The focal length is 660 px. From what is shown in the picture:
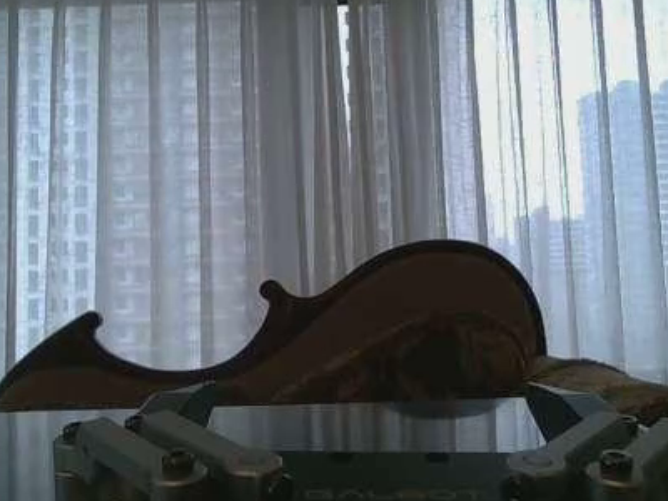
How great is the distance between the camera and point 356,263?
2.533 metres

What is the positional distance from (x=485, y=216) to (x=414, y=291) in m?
0.805

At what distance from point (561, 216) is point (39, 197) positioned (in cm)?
205.9

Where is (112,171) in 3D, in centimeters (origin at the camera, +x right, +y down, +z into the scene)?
(-87.0, -31.4, 257.5)

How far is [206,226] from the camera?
255.5 cm

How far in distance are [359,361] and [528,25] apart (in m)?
1.686

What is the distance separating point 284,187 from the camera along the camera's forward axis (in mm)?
2570

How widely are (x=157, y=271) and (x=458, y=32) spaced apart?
153.3 centimetres

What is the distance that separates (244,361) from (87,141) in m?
1.233

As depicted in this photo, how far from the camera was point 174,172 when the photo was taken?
8.439ft

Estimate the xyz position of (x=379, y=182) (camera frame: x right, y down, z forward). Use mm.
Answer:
(183, -269, 2584)

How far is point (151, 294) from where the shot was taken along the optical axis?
8.323ft

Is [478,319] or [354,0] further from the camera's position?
[354,0]

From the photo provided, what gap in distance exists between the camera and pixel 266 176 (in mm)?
2575

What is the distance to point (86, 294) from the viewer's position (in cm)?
253.9

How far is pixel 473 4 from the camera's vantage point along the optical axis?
2635 millimetres

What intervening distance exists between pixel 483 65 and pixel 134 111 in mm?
1408

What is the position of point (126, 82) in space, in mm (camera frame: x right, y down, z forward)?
(-829, -672, 2603)

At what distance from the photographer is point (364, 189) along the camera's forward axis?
2569 mm

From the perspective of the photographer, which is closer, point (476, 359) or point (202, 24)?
point (476, 359)

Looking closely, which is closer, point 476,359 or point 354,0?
point 476,359
